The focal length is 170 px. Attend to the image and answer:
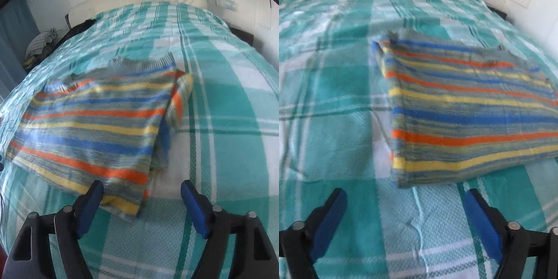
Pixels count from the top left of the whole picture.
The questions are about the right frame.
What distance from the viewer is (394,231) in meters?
0.12

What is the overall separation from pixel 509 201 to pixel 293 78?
0.32 m

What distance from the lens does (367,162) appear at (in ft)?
0.50

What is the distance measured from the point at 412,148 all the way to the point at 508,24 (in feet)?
3.08

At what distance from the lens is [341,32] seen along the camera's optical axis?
0.869 ft

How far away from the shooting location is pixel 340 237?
0.11 m

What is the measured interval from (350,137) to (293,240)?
121 millimetres

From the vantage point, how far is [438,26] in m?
0.35

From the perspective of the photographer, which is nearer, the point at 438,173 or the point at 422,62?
the point at 438,173

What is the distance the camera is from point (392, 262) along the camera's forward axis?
108mm

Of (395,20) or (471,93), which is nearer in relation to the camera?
(471,93)

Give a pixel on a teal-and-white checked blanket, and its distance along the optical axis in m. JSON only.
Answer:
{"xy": [310, 99], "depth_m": 0.175}

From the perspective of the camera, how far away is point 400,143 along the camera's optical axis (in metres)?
0.16

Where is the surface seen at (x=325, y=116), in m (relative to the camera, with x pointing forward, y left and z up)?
(0.167, 0.102, 0.026)

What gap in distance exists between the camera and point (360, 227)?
0.391ft

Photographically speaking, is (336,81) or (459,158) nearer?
(459,158)

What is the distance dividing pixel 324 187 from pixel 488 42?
451 mm

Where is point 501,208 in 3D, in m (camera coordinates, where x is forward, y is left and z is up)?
(0.146, -0.085, -0.068)

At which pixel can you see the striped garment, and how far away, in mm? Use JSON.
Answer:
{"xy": [476, 115], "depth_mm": 207}
